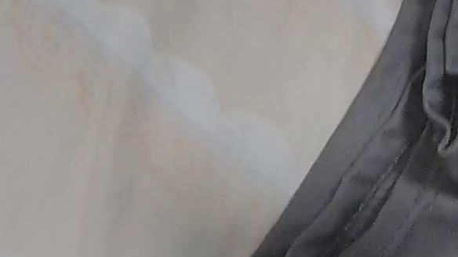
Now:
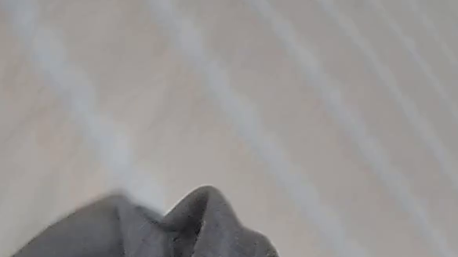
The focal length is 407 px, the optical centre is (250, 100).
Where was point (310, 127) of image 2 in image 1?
out of view
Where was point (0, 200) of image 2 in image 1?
out of view
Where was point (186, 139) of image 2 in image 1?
out of view
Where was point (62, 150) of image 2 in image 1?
out of view
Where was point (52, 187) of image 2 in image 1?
out of view
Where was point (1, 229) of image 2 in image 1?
out of view
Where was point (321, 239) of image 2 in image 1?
out of view
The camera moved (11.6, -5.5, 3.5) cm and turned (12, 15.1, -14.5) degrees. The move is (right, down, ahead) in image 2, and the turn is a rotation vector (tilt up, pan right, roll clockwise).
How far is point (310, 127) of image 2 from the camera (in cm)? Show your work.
Same point in image 1: out of view, so can't triangulate
Depth by eye ~ 26.6 cm
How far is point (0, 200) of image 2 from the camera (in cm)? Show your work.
Same point in image 1: out of view, so can't triangulate
Depth by eye ~ 14.7 cm
